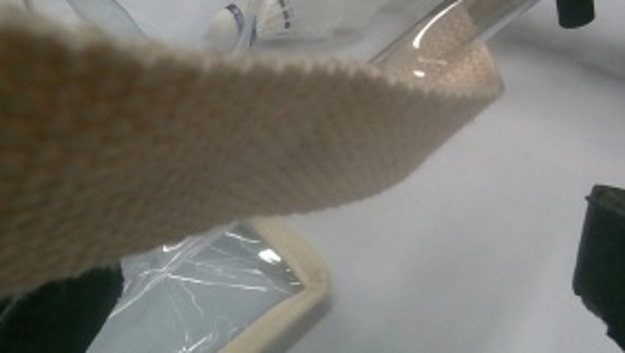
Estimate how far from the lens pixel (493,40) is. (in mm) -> Its depth is about 366 mm.
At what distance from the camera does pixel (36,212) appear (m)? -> It's 0.032 m away.
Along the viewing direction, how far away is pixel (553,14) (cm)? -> Roughly 42.4 cm.
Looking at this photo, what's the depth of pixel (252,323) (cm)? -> It's roughly 16.0 cm from the lens.
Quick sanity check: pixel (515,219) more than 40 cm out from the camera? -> no
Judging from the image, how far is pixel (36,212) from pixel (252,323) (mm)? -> It comes to 136 mm.
